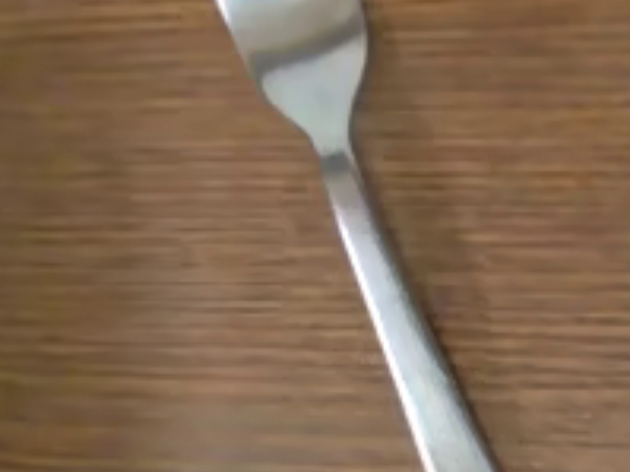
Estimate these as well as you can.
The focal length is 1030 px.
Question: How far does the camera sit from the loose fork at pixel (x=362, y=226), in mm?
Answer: The depth is 199 mm.

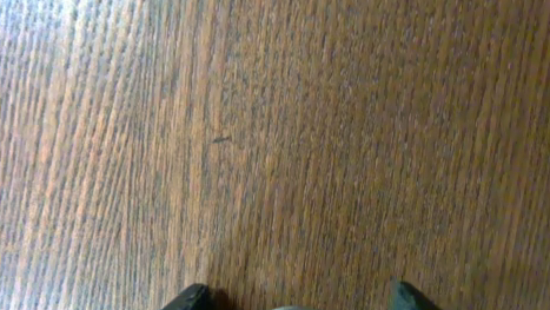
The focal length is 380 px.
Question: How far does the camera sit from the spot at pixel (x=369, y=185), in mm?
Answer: The depth is 99 mm.

